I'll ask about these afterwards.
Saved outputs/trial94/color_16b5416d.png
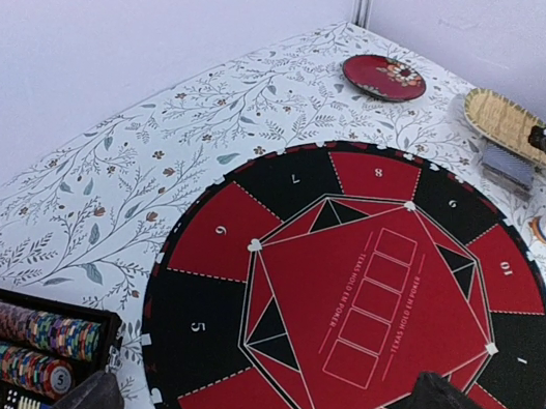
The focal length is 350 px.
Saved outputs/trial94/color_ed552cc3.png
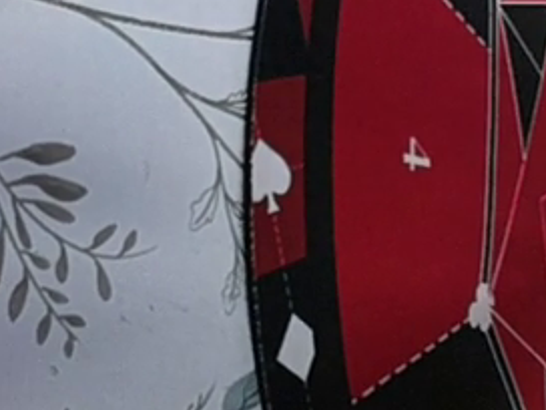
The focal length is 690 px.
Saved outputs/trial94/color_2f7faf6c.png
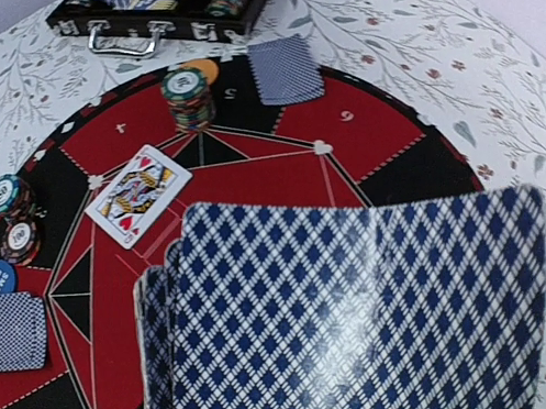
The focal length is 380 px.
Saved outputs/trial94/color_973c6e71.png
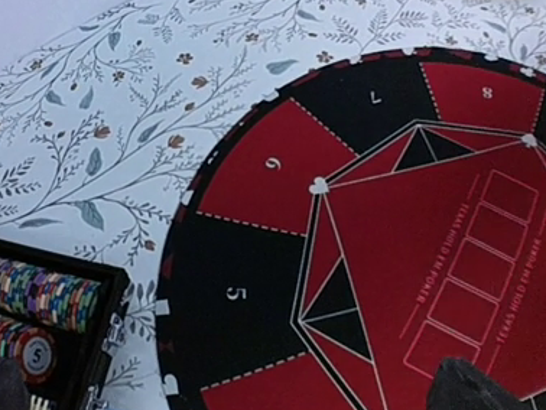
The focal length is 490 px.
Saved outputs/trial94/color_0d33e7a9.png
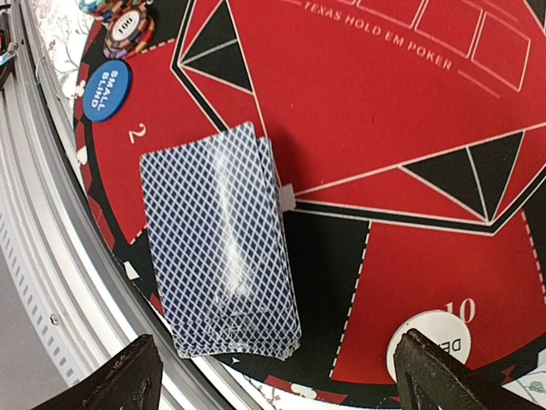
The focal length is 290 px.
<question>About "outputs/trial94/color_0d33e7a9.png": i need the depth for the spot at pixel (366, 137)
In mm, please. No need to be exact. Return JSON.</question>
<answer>{"estimate_mm": 138}</answer>
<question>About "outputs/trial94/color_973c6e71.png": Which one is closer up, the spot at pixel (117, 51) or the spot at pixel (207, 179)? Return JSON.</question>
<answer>{"estimate": "spot at pixel (207, 179)"}</answer>
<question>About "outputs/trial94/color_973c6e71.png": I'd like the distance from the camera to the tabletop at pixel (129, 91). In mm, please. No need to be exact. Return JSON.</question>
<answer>{"estimate_mm": 458}</answer>
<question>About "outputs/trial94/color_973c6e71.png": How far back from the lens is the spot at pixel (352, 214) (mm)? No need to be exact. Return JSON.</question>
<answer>{"estimate_mm": 379}</answer>
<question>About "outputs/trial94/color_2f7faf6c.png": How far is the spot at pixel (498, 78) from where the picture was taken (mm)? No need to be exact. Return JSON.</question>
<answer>{"estimate_mm": 356}</answer>
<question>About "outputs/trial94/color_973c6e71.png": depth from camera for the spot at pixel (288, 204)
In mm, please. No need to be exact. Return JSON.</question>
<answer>{"estimate_mm": 387}</answer>
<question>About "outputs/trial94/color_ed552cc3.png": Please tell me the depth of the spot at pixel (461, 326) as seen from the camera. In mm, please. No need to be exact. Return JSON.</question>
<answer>{"estimate_mm": 209}</answer>
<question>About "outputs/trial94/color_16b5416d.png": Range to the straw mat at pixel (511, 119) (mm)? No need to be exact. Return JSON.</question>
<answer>{"estimate_mm": 549}</answer>
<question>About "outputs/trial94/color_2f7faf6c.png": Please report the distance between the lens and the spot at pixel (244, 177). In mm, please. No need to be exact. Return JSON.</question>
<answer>{"estimate_mm": 311}</answer>
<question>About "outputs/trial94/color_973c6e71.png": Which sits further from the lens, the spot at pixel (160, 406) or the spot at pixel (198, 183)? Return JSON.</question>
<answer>{"estimate": "spot at pixel (198, 183)"}</answer>
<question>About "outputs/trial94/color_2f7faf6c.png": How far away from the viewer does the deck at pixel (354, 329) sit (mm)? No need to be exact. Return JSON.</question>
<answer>{"estimate_mm": 54}</answer>
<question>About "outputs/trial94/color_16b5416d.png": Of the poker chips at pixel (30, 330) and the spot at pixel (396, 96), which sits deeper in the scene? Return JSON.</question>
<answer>{"estimate": "spot at pixel (396, 96)"}</answer>
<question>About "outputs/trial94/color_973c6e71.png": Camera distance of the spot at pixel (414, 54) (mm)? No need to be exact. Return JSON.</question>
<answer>{"estimate_mm": 469}</answer>
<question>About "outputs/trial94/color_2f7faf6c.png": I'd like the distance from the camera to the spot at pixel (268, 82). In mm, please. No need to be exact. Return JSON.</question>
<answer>{"estimate_mm": 351}</answer>
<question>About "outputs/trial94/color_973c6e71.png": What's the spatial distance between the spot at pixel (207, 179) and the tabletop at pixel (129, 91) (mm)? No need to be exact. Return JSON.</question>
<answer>{"estimate_mm": 137}</answer>
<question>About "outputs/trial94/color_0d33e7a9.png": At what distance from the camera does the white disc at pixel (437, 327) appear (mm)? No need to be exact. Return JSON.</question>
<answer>{"estimate_mm": 123}</answer>
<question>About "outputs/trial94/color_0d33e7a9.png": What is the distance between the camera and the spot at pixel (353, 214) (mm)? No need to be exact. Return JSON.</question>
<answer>{"estimate_mm": 138}</answer>
